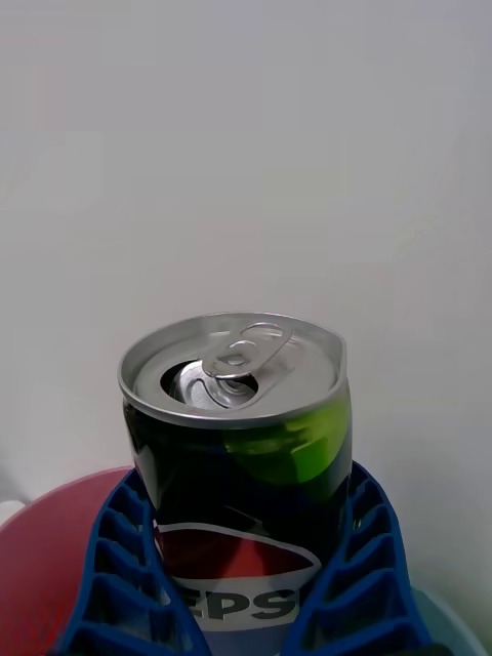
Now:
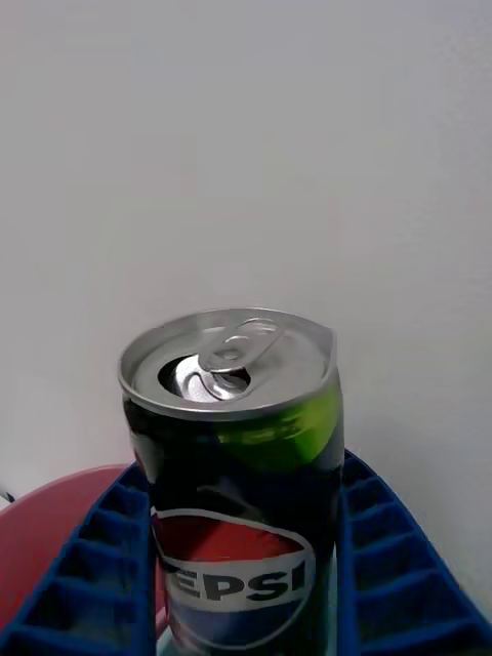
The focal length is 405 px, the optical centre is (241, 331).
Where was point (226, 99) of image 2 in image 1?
[216, 143]
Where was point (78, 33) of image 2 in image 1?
[93, 90]
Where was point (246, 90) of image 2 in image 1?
[233, 135]
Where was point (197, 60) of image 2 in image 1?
[191, 111]
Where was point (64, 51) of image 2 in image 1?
[81, 105]
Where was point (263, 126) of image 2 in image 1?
[249, 164]
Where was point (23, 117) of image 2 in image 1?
[47, 159]
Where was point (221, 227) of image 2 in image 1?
[217, 250]
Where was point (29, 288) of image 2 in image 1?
[52, 307]
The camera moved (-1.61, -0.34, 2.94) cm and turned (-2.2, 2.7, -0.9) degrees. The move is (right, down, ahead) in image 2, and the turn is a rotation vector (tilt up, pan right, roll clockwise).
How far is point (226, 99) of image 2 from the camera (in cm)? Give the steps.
In image 1: (216, 143)
Lens distortion: small
Corrected for the turn = (216, 143) rotated by (2.2, -2.7, 0.9) degrees = (199, 122)
Shift in x = 199 - 226 = -27 px
Pixels from centre = 199 - 241 = -42 px
Depth = (focal length · move right - pixels from centre · move ahead) / shift = (405 · (-1.61) - (-42) · 2.94) / (-27) = (-652.05 - (-123.48)) / (-27) = -528.57 / (-27) = 19.6 cm
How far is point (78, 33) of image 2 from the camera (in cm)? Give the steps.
In image 1: (93, 90)
Lens distortion: too large to triangulate
Estimated depth ≈ 23.0 cm
